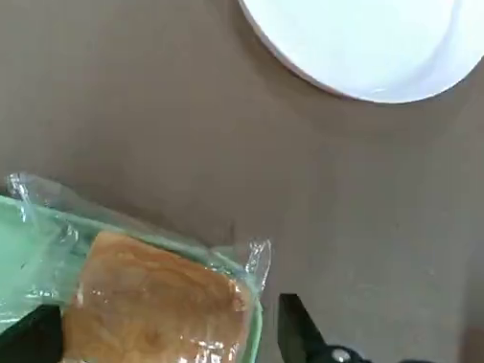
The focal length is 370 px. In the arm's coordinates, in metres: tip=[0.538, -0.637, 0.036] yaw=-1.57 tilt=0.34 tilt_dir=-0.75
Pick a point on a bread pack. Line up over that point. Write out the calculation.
Bread pack: pixel (155, 326)
Where the gripper would land: (171, 299)
Offset right in the picture ≈ -0.008 m
Offset up in the picture ≈ -0.007 m
Picture right, in the arm's axes = (cos(yaw), sin(yaw)) = (cos(-1.57), sin(-1.57)) = (0.001, -1.000)
Picture up, in the arm's axes = (-sin(yaw), cos(yaw)) = (1.000, 0.001)
Move = offset right × picture right + offset up × picture up = -0.008 × (0.001, -1.000) + (-0.007) × (1.000, 0.001) = (-0.007, 0.008) m
Target = tip + move = (0.538, -0.637) + (-0.007, 0.008) = (0.531, -0.629) m
Distance to move = √((-0.007)² + 0.008²) = 0.011 m
Already lined up (within 0.02 m)? 0.011 < 0.02, so yes
